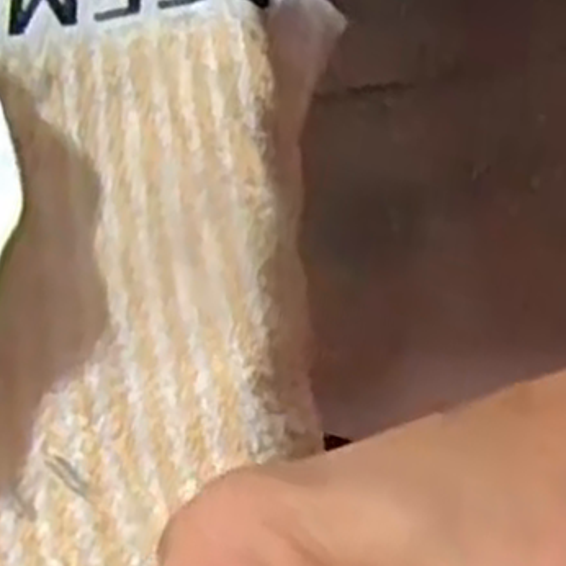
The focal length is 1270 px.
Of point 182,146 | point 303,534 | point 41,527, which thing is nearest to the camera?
point 303,534

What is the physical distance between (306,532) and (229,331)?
0.17 metres

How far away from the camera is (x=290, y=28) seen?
1.335ft

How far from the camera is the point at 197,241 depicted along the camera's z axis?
34.8 centimetres

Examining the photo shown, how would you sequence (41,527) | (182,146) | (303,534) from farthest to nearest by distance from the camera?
1. (182,146)
2. (41,527)
3. (303,534)

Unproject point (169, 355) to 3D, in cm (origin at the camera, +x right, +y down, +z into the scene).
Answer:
(-2.9, 1.8, 33.1)

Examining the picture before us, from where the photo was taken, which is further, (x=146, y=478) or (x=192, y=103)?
(x=192, y=103)

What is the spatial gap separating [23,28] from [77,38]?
1.9 centimetres

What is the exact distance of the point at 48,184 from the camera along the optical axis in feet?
1.19

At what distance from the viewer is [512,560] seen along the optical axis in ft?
0.51

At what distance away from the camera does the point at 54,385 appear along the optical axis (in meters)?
0.33

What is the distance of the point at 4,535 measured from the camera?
30.8 cm

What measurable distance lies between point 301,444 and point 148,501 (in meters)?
0.04

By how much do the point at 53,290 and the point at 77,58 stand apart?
0.09 metres

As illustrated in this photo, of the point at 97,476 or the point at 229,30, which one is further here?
the point at 229,30

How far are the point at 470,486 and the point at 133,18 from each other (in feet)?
0.88

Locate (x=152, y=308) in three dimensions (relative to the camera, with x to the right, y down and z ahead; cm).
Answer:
(-3.4, 0.6, 33.8)

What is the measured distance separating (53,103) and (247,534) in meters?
0.24

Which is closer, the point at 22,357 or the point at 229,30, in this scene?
the point at 22,357

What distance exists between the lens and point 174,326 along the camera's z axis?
1.100 ft

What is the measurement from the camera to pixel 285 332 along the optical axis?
1.104ft

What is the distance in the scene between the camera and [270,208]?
35.4 centimetres

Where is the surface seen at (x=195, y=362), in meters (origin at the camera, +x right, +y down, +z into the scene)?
(-0.022, 0.020, 0.329)
